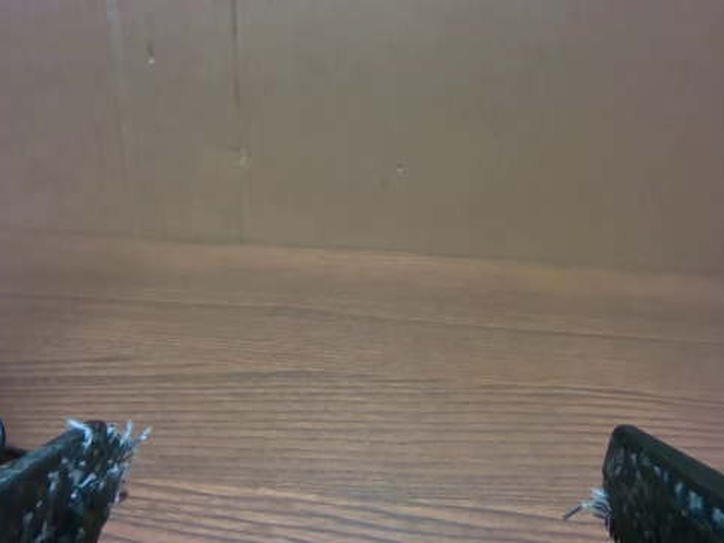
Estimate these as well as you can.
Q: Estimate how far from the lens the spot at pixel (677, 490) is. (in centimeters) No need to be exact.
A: The depth is 7 cm.
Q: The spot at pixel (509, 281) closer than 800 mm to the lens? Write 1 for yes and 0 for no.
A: 1
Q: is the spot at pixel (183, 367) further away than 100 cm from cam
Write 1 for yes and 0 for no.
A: 0
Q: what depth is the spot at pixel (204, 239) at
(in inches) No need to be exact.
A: 25 in or so.
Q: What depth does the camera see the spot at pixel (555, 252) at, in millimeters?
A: It's 627 mm away.
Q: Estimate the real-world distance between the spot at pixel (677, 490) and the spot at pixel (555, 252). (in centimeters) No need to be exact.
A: Looks like 59 cm.
